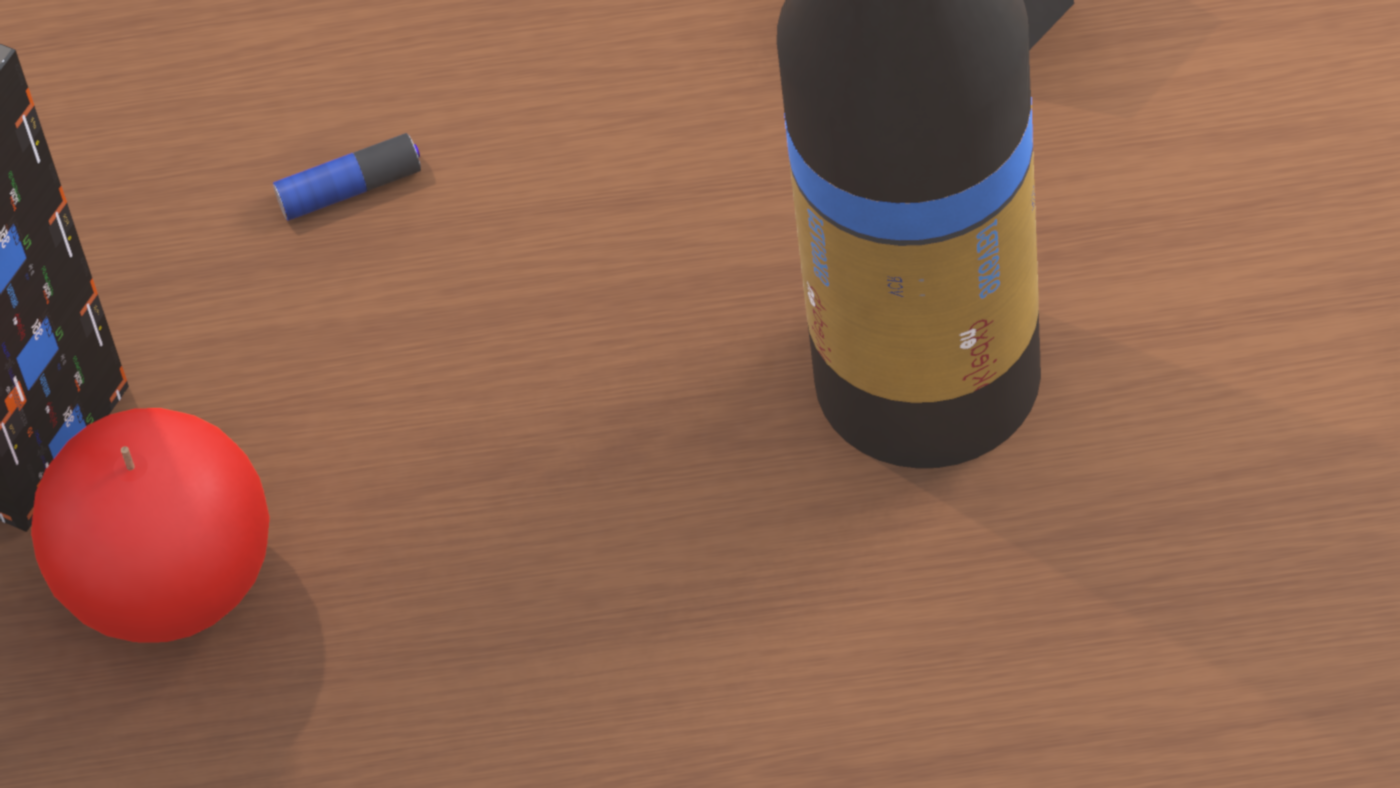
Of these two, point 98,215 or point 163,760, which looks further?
point 98,215

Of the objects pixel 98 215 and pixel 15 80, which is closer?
pixel 15 80

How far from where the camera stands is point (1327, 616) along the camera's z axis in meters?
1.475

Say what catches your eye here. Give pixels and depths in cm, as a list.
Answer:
- battery (347, 176): 158.8 cm

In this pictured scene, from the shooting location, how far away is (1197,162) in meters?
1.578

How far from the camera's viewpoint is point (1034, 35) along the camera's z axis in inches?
63.25

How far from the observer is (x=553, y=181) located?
1596 mm

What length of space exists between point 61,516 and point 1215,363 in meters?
0.384

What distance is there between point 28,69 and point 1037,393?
387mm

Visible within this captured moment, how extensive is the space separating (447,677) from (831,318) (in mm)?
171

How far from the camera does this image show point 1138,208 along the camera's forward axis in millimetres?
1569

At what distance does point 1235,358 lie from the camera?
5.027ft

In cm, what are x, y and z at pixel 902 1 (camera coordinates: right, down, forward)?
(5.9, -11.4, 133.9)

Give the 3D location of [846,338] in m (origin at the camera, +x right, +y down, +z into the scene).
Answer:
(0.047, -0.018, 1.469)

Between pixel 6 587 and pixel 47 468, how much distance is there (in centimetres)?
5.8

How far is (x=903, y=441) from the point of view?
1.506 m

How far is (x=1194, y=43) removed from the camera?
5.268 ft
